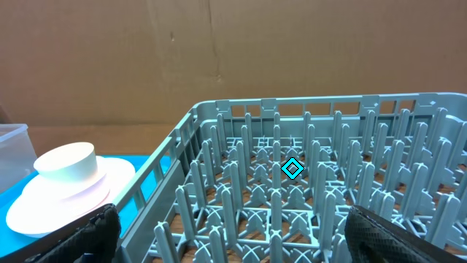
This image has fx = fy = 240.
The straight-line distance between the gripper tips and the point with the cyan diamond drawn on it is 31.8 cm.
